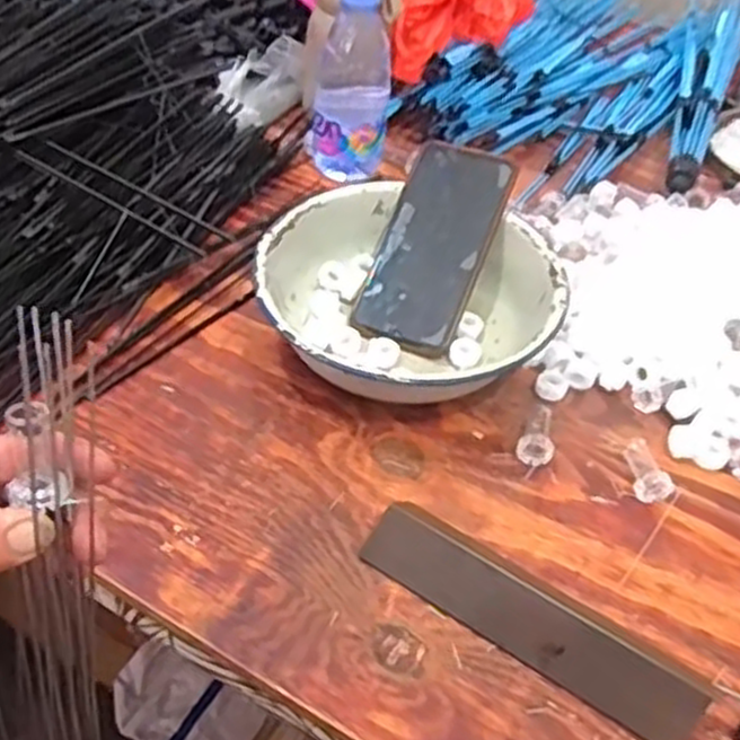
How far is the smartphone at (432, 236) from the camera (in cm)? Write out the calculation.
Opposite edges: (480, 152), (401, 348)
Physical size across the line of sight ≈ 15.9 cm
Apparent size = √((480 − 401)² + (348 − 152)²) = 211 px
Focal length ≈ 850 px
Distance from the camera = focal length × physical size ÷ apparent size = 850 × 15.9 ÷ 211 = 64.1 cm
